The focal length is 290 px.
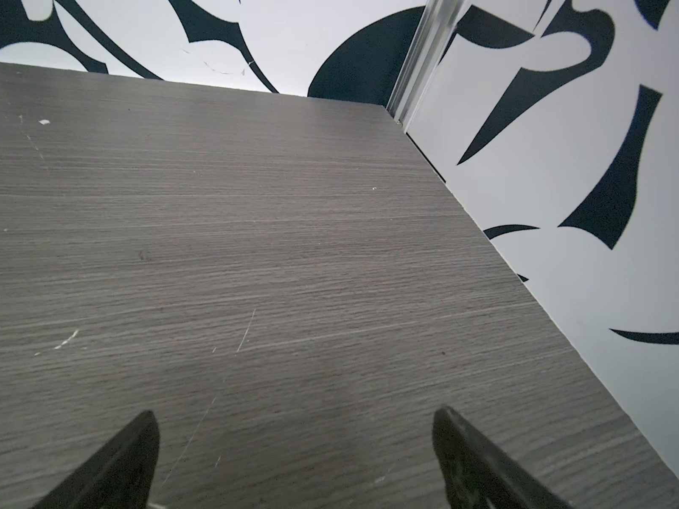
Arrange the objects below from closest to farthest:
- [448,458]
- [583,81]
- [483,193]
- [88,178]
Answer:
[448,458] < [88,178] < [583,81] < [483,193]

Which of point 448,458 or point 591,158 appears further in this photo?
point 591,158

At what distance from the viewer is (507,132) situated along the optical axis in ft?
1.108

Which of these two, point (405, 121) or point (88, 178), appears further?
point (405, 121)

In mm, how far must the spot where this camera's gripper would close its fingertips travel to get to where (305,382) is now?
64

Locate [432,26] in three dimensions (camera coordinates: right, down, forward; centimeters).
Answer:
(12.0, -28.3, 39.1)

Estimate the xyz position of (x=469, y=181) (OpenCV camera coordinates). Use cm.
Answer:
(16.2, -8.7, 38.4)

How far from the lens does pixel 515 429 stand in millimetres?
183

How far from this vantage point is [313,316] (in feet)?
0.601

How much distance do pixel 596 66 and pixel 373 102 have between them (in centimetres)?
26.9

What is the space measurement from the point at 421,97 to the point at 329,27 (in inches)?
6.31

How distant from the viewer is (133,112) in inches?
10.67

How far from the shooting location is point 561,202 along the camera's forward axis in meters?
0.298

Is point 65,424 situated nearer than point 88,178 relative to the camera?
Yes

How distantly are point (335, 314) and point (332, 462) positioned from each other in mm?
76

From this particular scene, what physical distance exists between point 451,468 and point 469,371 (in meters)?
0.121

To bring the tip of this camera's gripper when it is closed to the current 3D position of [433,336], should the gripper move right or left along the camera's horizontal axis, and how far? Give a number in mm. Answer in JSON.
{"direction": "right", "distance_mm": 75}

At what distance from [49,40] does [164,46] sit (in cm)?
12.1

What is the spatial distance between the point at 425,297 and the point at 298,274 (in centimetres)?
9.8

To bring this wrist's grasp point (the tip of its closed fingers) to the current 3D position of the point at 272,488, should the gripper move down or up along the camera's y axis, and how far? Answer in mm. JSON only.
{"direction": "down", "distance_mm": 48}

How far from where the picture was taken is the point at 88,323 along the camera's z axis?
0.137 metres

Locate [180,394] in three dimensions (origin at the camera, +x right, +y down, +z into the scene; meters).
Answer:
(-0.079, 0.065, 0.133)

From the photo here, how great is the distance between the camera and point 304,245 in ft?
0.719

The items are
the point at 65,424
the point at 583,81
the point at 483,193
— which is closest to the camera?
the point at 65,424

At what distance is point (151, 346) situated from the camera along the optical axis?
14.1cm

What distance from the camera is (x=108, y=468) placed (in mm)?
63

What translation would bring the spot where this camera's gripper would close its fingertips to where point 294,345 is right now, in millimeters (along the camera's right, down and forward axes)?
(-15, 1, 73)
